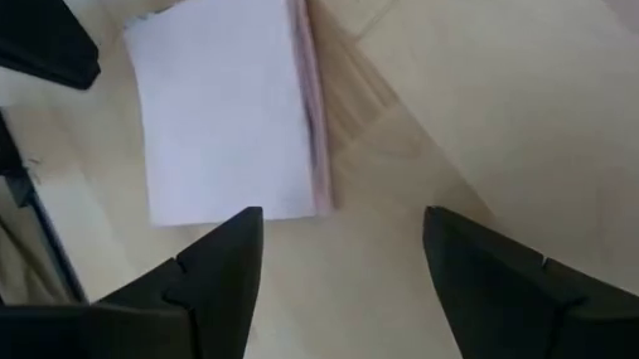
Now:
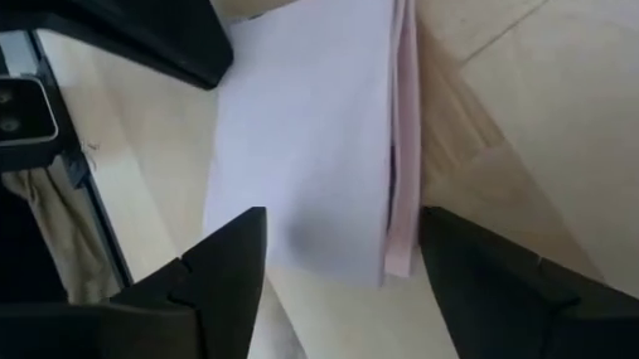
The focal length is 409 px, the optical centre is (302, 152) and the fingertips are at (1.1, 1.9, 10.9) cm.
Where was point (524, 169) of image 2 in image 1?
[418, 124]
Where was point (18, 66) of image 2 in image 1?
out of view
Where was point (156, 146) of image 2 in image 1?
[100, 155]
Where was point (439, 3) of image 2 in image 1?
out of view
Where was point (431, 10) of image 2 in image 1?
out of view
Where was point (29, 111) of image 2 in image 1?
out of view
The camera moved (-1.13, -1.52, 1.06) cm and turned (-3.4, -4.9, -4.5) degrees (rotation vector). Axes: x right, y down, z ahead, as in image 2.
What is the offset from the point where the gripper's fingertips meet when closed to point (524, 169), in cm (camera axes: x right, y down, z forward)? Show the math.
Match in image 1: (418, 124)
Lens distortion: small
Without the rotation = (418, 124) rotated by (3.4, 4.9, 4.5) degrees = (460, 109)
Shift in x = 460 − 524 = -64 px
Pixels from centre = 460 − 302 = 158 px
Depth = (focal length × move right − pixels from centre × move ahead) ÷ shift = (409 × (-1.13) − 158 × 1.06) ÷ (-64) = (-462.17 − 167.48) ÷ (-64) = -629.65 ÷ (-64) = 9.8 cm
Right of the camera = (x − centre x) × depth ÷ focal length = (524 − 302) × 9.8 ÷ 409 = 5.3 cm
Down from the camera = (y − centre y) × depth ÷ focal length = (169 − 152) × 9.8 ÷ 409 = 0.4 cm
From the fingertips = (right, down, depth) − fingertips = (5.3, 0.4, 9.8) − (1.1, 1.9, 10.9) = (4.2, -1.5, -1.1) cm
Would closing now pinch that exact spot? maybe
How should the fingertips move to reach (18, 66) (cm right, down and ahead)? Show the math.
Match in image 1: out of view, so can't triangulate
Estimated depth ≈ 24.9 cm
Right of the camera ≈ -17.5 cm
Down from the camera ≈ -5.4 cm
From the fingertips = (right, down, depth) − fingertips = (-17.5, -5.4, 24.9) − (1.1, 1.9, 10.9) = (-18.6, -7.3, 14.0) cm
Would closing now pinch that exact spot? no
